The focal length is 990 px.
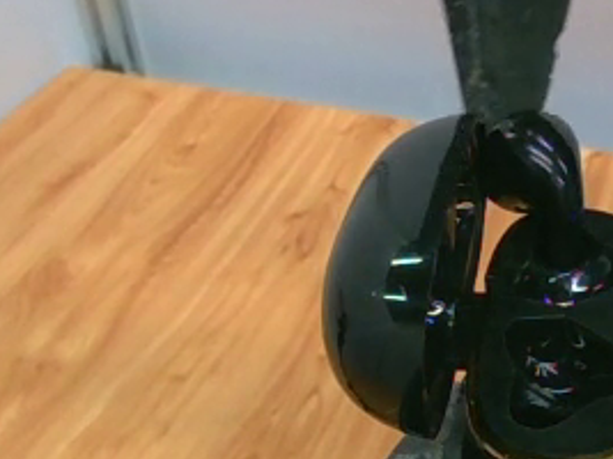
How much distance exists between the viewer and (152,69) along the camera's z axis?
95.7 cm

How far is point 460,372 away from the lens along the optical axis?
11.3cm

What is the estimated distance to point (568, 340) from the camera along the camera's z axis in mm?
115

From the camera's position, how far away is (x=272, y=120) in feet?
2.678

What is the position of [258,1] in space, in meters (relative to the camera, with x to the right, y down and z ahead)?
(-0.034, -0.187, 0.864)

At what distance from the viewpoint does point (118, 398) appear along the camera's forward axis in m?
0.596

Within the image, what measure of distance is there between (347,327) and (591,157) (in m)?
0.665

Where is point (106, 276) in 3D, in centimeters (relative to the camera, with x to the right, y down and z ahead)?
(-12.0, 3.1, 68.3)

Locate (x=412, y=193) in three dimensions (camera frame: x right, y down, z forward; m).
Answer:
(0.012, -0.004, 0.116)

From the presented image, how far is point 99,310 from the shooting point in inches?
25.83

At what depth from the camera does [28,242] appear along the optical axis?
2.366ft

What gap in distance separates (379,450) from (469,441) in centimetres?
43.7

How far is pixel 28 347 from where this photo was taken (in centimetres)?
63.8

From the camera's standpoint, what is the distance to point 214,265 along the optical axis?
2.229ft
